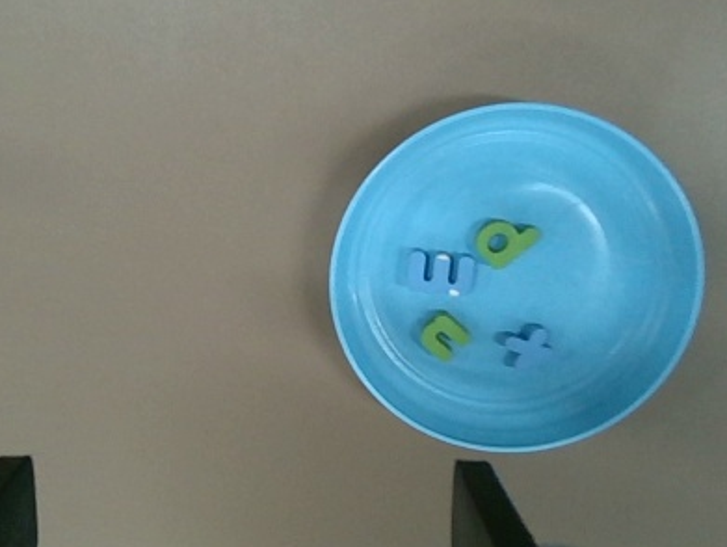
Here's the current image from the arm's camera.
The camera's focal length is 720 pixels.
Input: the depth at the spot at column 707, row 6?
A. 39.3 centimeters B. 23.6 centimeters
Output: A
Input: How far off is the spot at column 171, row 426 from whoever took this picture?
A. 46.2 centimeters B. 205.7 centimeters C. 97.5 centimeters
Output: A
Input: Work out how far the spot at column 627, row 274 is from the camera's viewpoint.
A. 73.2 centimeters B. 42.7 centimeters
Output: B
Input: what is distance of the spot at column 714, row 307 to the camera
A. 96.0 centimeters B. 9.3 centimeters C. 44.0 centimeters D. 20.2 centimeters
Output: C
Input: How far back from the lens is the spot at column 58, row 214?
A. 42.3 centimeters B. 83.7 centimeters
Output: A
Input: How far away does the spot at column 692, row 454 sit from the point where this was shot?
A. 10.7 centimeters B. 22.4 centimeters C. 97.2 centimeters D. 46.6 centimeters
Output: D
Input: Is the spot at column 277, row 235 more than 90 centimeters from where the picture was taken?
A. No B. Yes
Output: A
